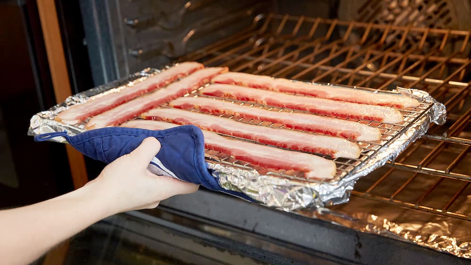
Do you think the baking sheet @ (282, 182) or the raw bacon strip @ (260, 133) is bigger in real life?
A: the baking sheet B: the raw bacon strip
A
From where this photo was taken, how far away is the baking sheet @ (282, 182)?
A: 21.4 cm B: 75.8 cm C: 49.7 cm D: 32.6 cm
B
